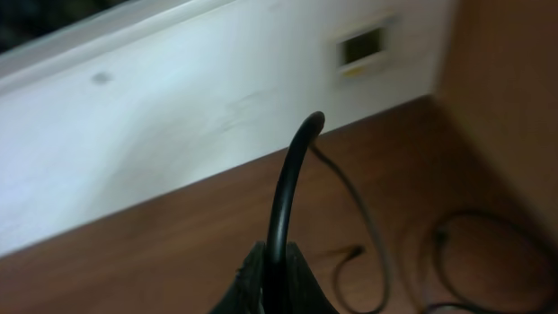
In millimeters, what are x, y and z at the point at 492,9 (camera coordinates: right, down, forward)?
(324, -224, 440)

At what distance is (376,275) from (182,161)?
443mm

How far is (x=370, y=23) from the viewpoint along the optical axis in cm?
48.1

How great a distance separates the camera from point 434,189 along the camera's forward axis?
0.568m

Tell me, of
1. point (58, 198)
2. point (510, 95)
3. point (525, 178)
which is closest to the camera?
point (510, 95)

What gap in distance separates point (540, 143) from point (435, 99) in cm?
26.3

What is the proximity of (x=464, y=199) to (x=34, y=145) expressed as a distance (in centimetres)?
76.9

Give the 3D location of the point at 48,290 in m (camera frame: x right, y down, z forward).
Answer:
(-0.508, 0.293, 0.632)

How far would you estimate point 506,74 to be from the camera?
458 mm

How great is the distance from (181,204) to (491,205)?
628 mm

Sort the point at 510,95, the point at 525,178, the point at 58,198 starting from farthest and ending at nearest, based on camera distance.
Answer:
the point at 58,198 → the point at 525,178 → the point at 510,95

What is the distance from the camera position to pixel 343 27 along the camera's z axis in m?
0.477

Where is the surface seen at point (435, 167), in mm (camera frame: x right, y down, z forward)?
(316, 21, 591)

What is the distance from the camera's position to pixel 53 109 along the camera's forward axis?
0.442 metres

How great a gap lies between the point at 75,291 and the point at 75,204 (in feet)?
0.601

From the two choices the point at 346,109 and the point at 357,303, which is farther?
the point at 346,109

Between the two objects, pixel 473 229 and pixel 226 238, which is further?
pixel 226 238

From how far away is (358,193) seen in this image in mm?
596

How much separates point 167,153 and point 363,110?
0.439m

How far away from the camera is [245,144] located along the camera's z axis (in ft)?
2.116

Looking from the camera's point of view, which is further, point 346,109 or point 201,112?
point 346,109

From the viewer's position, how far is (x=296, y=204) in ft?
2.014

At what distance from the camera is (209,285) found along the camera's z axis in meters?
0.562
